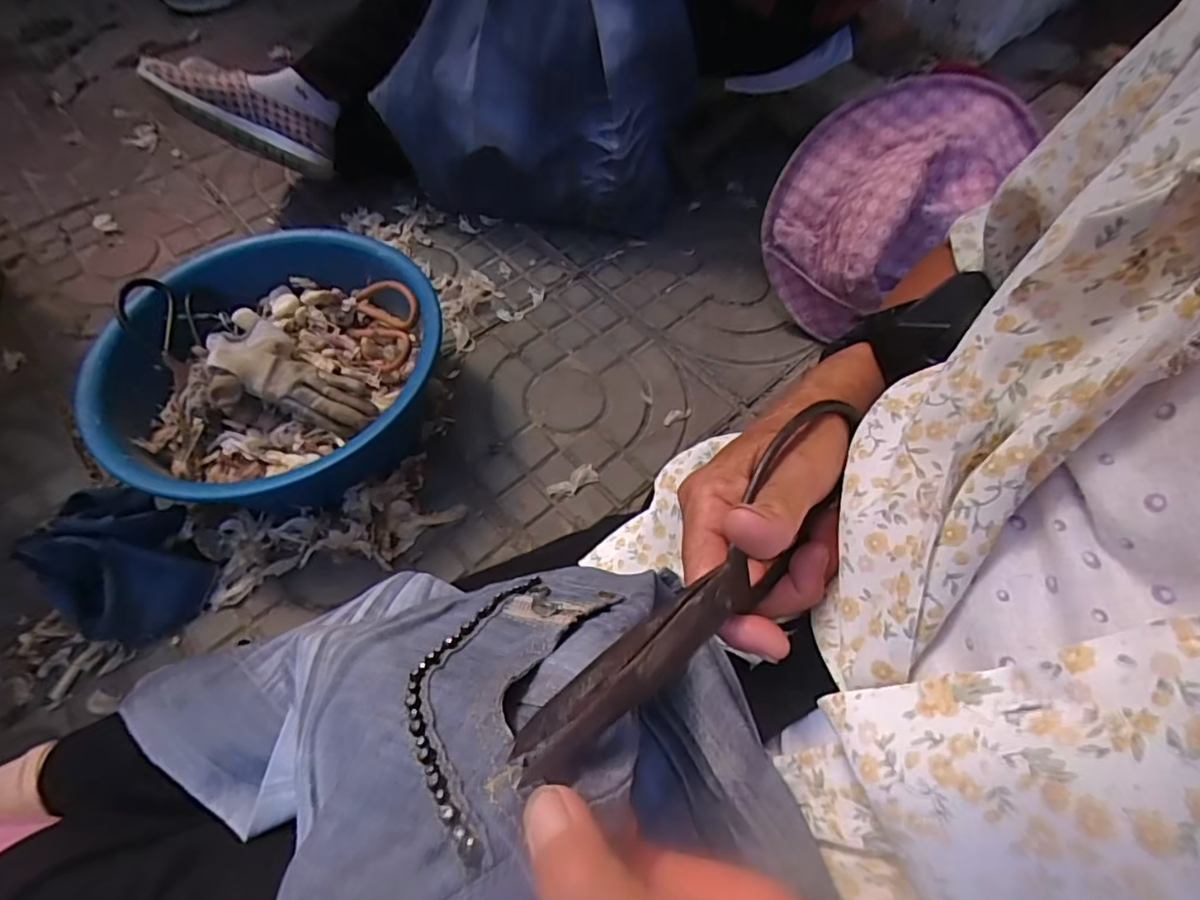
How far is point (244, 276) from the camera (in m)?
0.578
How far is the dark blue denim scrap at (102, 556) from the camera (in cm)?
56.9
